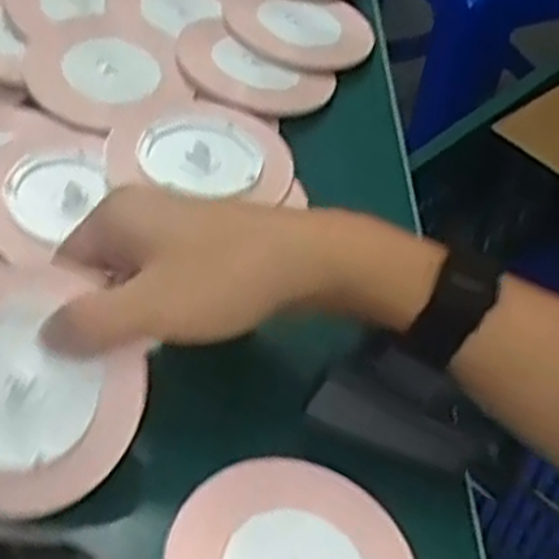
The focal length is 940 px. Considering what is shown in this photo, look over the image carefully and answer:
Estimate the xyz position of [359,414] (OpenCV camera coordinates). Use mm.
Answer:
(33, 55, 389)

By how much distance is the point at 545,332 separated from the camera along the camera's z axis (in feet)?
1.259

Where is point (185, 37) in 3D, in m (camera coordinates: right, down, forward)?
(-0.059, -0.151, 0.583)

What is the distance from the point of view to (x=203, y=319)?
37.3cm

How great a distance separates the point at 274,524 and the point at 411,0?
3.787 ft

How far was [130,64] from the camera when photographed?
0.565 meters

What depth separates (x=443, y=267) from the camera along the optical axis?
0.385m

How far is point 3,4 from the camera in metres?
0.583

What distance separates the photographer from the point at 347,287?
14.68 inches

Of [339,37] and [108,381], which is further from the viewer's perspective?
[339,37]

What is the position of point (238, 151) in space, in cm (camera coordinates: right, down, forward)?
(-2.3, -7.1, 51.9)

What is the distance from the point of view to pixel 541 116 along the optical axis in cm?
111.1

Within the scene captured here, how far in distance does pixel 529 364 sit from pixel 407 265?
0.065 metres

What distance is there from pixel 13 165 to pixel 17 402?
0.524 ft

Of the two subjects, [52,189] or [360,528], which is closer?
[360,528]

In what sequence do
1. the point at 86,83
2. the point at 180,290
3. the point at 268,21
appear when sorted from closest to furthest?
the point at 180,290, the point at 86,83, the point at 268,21

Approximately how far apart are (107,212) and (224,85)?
0.192 metres

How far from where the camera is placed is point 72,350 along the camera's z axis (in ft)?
1.264

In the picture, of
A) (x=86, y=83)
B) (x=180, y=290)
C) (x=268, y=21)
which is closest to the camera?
(x=180, y=290)

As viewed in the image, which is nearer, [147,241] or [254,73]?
[147,241]

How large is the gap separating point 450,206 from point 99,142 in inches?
28.02

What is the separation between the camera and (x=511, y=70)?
1.557m

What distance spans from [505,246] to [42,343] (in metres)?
0.960
